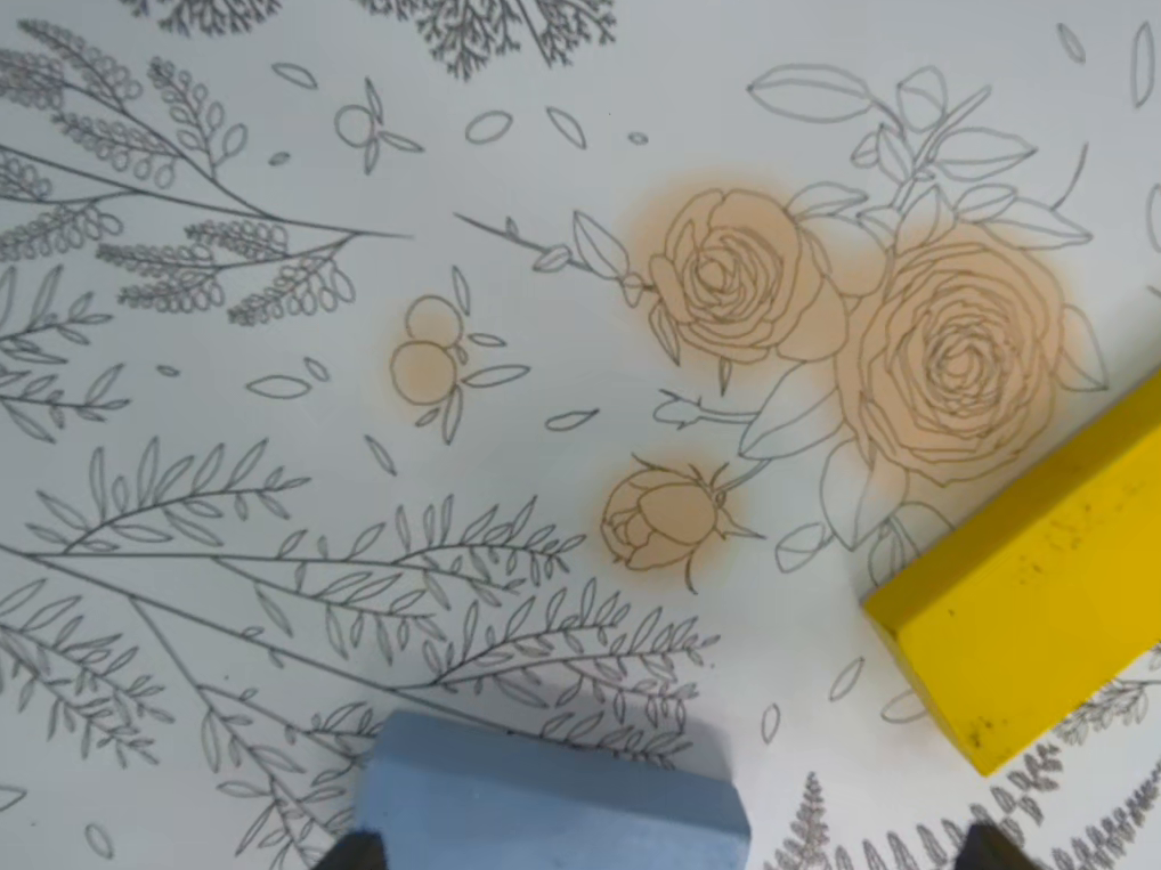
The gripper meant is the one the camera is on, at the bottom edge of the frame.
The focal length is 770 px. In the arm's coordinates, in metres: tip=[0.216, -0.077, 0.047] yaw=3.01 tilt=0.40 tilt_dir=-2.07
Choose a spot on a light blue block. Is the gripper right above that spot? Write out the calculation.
Light blue block: pixel (559, 863)
Where the gripper would land: (626, 722)
Gap right in the image ~ -0.012 m
Gap up in the image ~ -0.014 m
Image right, in the arm's axes = (cos(yaw), sin(yaw)) = (cos(3.01), sin(3.01)) = (-0.991, 0.131)
Image up, in the arm's axes = (-sin(yaw), cos(yaw)) = (-0.131, -0.991)
Move = gap right * image right + gap up * image up = -0.012 * (-0.991, 0.131) + (-0.014) * (-0.131, -0.991) = (0.014, 0.012) m
Target = tip + move = (0.216, -0.077) + (0.014, 0.012) = (0.230, -0.065) m
Length of the move = sqrt(0.014**2 + 0.012**2) = 0.018 m
Lined up (within 0.02 m)? 0.018 < 0.02, so yes
